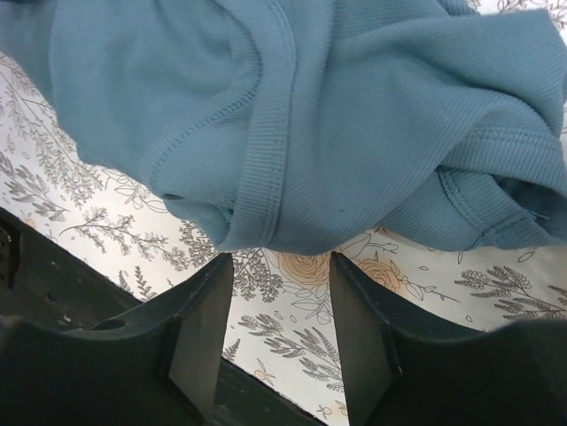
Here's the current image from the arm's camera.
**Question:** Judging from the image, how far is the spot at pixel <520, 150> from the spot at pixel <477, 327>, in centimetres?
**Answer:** 10.1 centimetres

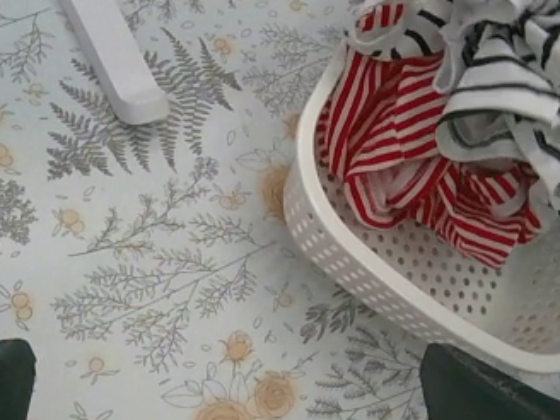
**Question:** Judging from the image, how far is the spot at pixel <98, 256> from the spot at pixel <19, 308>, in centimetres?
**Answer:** 5.7 centimetres

